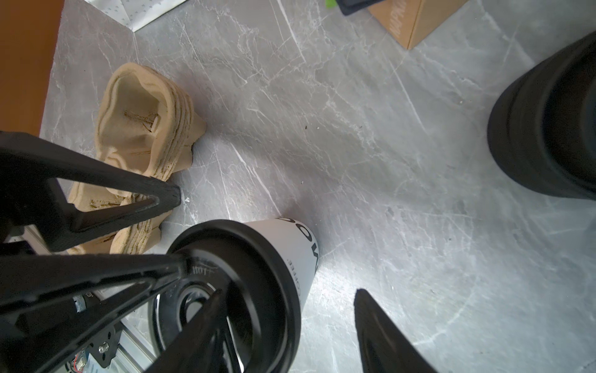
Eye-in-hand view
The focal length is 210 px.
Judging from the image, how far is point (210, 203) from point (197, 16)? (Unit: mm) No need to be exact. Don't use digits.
two hundred nineteen millimetres
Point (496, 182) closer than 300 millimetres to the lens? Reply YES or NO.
YES
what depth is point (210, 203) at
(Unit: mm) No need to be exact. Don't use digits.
two hundred fifty-two millimetres
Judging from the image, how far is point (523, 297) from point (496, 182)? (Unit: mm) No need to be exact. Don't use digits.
seventy-eight millimetres
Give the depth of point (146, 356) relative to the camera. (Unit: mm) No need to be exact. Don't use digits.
two hundred ninety-two millimetres
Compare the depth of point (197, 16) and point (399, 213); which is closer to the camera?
point (399, 213)
